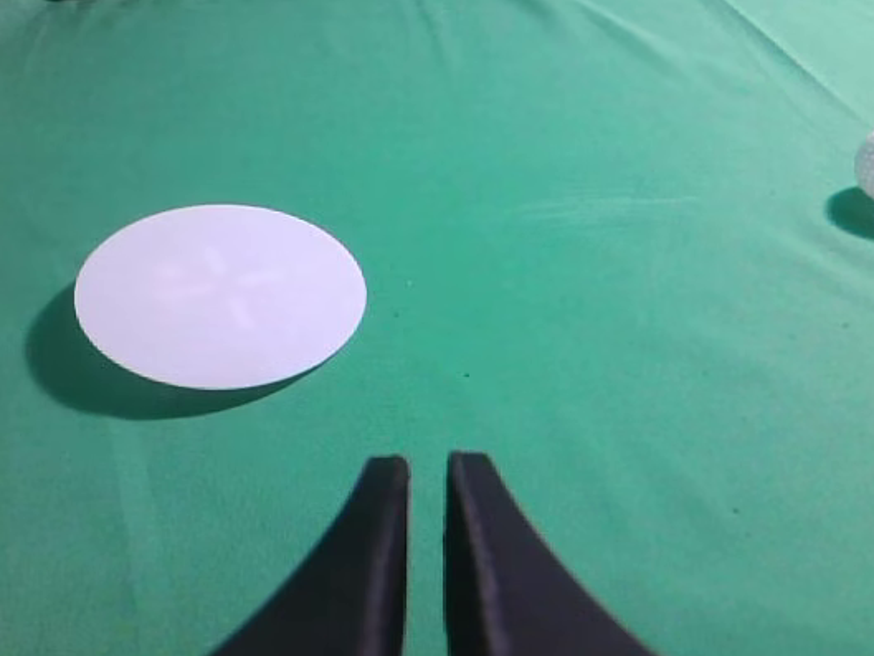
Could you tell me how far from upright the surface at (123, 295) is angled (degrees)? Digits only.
84
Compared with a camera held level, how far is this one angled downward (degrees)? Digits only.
42
